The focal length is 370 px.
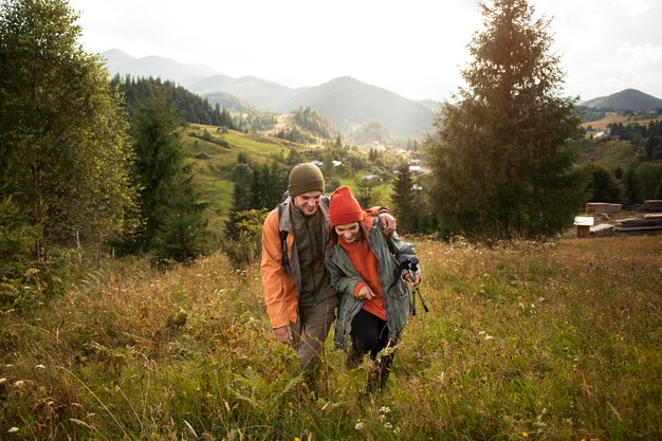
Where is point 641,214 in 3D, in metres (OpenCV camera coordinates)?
(43.00, -0.88, 51.16)

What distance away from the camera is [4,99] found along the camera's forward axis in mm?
12398

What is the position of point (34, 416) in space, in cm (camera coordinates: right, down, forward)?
(-230, 151, 286)

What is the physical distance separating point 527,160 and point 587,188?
2.98 m

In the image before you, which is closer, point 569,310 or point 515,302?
point 569,310

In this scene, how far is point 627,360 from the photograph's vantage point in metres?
3.14

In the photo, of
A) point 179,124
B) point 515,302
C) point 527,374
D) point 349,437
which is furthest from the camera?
point 179,124

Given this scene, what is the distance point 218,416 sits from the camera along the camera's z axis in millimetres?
2787

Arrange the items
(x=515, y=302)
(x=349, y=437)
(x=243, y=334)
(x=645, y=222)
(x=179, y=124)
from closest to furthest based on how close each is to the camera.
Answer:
1. (x=349, y=437)
2. (x=243, y=334)
3. (x=515, y=302)
4. (x=179, y=124)
5. (x=645, y=222)

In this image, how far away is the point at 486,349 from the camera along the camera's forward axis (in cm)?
373

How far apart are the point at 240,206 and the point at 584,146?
151 ft

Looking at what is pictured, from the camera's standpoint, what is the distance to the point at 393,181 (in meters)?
55.2

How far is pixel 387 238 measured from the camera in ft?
11.5

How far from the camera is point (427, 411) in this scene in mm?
2564

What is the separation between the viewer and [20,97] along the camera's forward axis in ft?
40.8

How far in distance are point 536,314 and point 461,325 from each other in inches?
37.2

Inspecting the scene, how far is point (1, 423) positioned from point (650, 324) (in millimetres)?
5920

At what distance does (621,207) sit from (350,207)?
71.4m

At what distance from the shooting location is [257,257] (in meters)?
11.2

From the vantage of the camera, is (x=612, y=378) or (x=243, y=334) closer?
(x=612, y=378)

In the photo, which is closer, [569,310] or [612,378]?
[612,378]

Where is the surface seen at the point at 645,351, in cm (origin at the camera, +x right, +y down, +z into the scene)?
(264, 110, 309)

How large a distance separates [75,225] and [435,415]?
17014 millimetres
